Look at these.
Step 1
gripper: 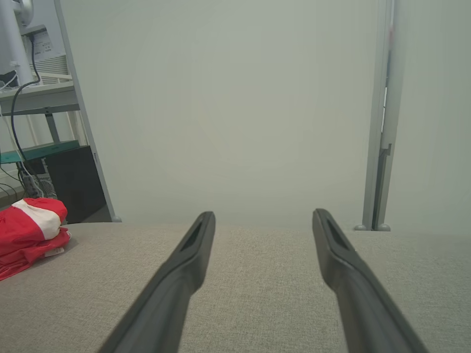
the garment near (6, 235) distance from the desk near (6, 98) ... 92 cm.
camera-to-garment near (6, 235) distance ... 42 cm.
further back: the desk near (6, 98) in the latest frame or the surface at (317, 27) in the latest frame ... The desk near (6, 98) in the latest frame.
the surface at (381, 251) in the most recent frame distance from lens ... 39 cm.
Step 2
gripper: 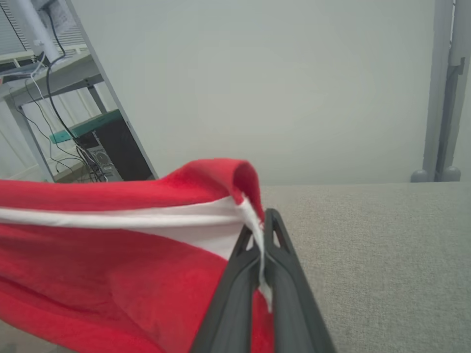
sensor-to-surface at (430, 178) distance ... 59 cm.
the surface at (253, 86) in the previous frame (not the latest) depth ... 73 cm.
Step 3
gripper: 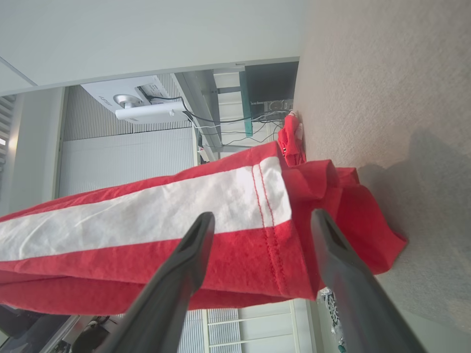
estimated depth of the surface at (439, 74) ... 13 cm.
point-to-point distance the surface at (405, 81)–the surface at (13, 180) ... 324 cm.
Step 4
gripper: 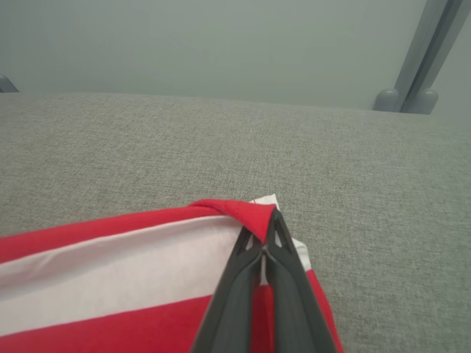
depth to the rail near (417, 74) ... 41 cm.
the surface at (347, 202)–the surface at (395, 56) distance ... 40 cm.
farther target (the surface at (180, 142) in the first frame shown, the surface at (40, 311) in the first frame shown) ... The surface at (180, 142) in the first frame shown.
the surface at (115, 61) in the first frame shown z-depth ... 84 cm.
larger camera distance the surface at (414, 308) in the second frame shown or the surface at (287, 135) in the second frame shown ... The surface at (287, 135) in the second frame shown.
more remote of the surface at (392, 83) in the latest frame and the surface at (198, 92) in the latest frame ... The surface at (198, 92) in the latest frame.
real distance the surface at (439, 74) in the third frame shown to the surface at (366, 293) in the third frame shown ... 13 cm.
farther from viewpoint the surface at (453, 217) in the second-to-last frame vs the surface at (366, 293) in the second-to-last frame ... The surface at (453, 217) in the second-to-last frame.
